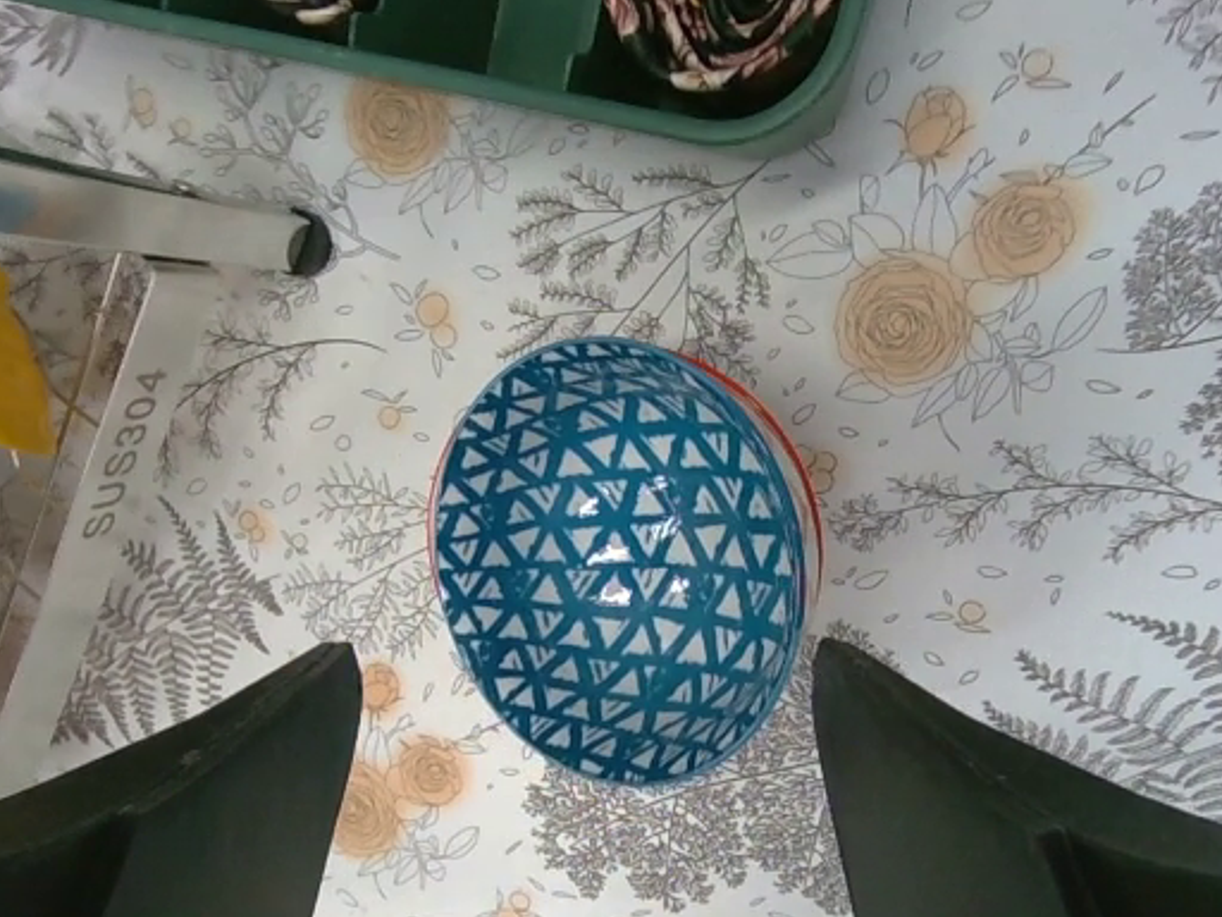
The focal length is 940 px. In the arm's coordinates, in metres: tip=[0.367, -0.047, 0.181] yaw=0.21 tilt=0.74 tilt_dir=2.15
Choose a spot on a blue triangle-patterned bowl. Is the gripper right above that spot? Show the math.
Blue triangle-patterned bowl: at (626, 536)
Spot straight below the gripper: (693, 560)
Error right in the image: about -0.018 m
Error up in the image: about 0.005 m
Image right, in the arm's axes = (cos(yaw), sin(yaw)) = (cos(0.21), sin(0.21)) = (0.978, 0.208)
Image up, in the arm's axes = (-sin(yaw), cos(yaw)) = (-0.208, 0.978)
Move = error right * image right + error up * image up = -0.018 * (0.978, 0.208) + 0.005 * (-0.208, 0.978) = (-0.019, 0.001) m
Goal = tip + move = (0.367, -0.047) + (-0.019, 0.001) = (0.348, -0.046) m
Distance to move = sqrt((-0.019)^2 + 0.001^2) = 0.019 m
Lined up (within 0.02 m)? 0.019 < 0.02, so yes
